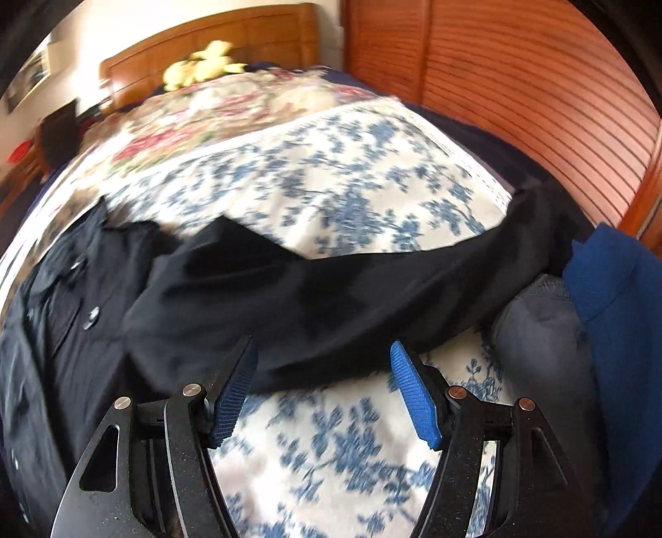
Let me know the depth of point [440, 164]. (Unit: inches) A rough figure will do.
11 inches from the camera.
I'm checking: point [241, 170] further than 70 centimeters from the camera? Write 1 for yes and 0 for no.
0
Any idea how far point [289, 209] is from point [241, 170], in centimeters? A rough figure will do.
approx 14 centimeters
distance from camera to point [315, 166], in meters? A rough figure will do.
Close to 0.35 meters.
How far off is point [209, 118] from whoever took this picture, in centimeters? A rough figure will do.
65 centimeters from the camera.
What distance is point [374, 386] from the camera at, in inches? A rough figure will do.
Depth: 7 inches.
